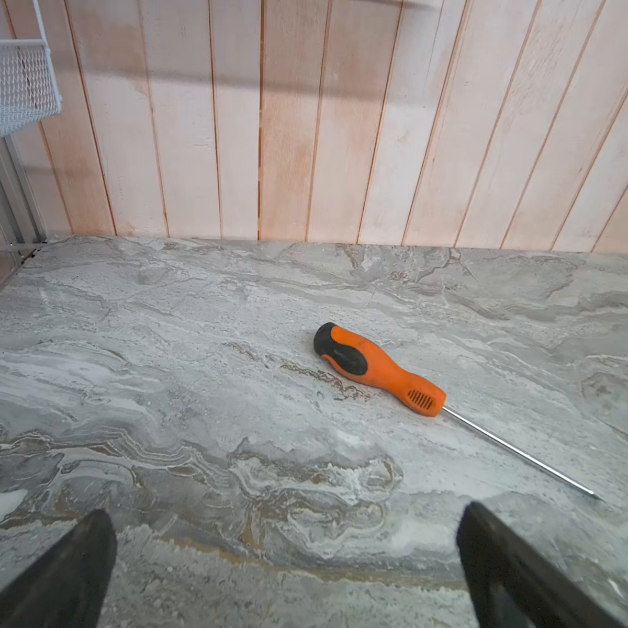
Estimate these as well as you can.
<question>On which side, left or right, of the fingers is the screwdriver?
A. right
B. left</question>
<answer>A. right</answer>
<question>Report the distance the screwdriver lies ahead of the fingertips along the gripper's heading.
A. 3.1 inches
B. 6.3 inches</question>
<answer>B. 6.3 inches</answer>
